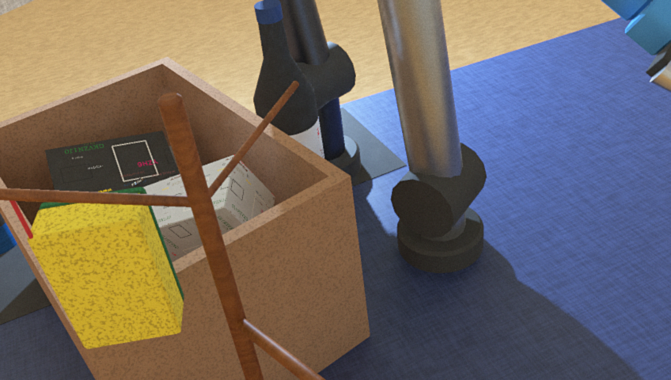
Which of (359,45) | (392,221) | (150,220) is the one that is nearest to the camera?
(150,220)

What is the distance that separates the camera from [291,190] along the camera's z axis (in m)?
0.671

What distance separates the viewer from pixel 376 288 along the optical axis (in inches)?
30.41

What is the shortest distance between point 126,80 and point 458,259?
46.2 cm

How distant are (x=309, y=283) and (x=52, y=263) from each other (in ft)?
0.893

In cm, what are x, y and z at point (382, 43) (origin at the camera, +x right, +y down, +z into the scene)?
(19.9, -61.7, 272.7)

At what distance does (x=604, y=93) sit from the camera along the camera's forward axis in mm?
1063

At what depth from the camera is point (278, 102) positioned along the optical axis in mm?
450

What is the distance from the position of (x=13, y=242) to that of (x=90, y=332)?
56.9cm

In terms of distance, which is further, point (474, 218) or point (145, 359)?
point (474, 218)

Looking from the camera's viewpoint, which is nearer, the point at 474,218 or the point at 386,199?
the point at 474,218

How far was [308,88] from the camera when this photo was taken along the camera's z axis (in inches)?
30.57

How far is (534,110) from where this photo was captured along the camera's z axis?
3.435ft

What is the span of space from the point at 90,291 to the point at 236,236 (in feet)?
0.494

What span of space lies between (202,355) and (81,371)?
238mm

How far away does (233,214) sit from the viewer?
23.09 inches

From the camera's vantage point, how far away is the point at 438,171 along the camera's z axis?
715mm

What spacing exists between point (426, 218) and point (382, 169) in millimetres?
235

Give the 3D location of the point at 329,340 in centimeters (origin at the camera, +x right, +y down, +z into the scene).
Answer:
(-0.6, 15.7, 67.1)

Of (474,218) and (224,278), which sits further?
(474,218)

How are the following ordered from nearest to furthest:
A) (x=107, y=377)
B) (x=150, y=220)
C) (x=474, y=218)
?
(x=150, y=220) → (x=107, y=377) → (x=474, y=218)

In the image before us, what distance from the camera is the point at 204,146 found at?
83.6cm

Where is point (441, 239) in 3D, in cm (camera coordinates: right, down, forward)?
(12.7, 5.9, 77.2)
